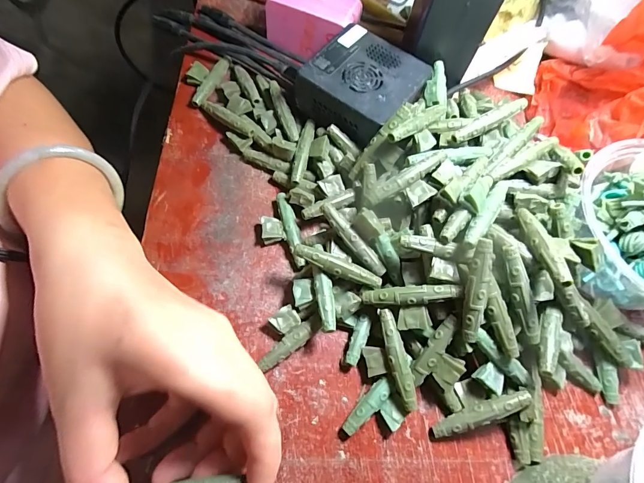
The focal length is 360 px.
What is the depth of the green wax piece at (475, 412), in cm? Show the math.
Endpoints: (431, 431), (531, 396)
Physical size ≈ 5.9 cm
Size in pixels = √((531 − 431)² + (431 − 396)²) = 106 px
Depth = focal length × physical size / size in pixels = 360 × 5.9 / 106 = 20.0 cm
